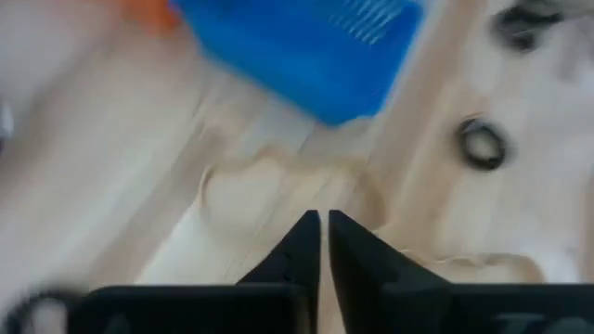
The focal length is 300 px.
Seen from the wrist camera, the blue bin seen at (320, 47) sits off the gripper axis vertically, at 0.066 m up.
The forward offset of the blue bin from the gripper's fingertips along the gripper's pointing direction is 0.191 m.
